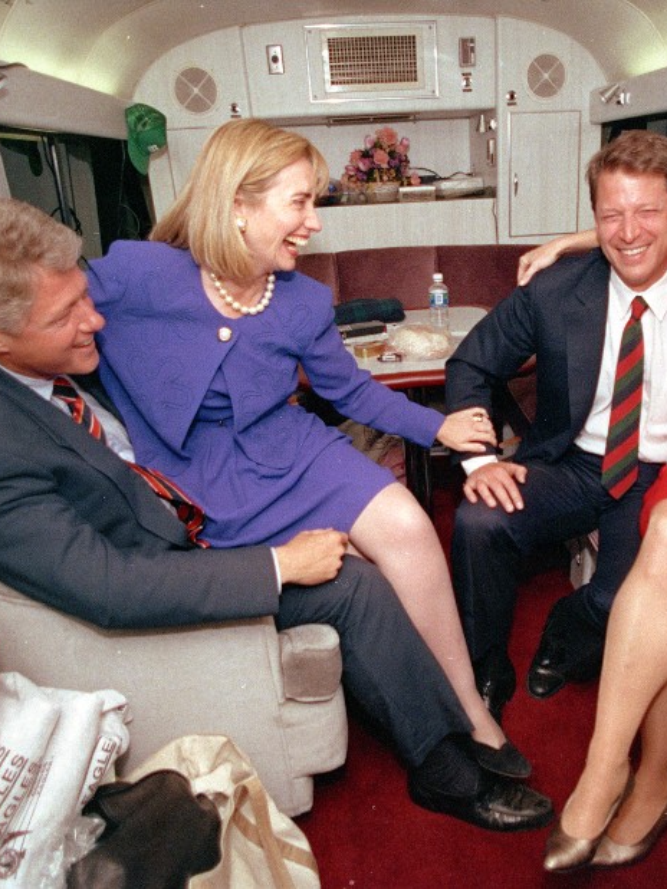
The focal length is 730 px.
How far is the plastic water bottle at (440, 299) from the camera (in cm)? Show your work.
Opposite edges: (439, 272), (438, 331)
Real size ≈ 33.0 cm
Size in the image = sqrt((439 - 438)^2 + (331 - 272)^2) = 59 px
Distance = focal length * real size / size in the image = 730 * 33.0 / 59 = 408.3 cm
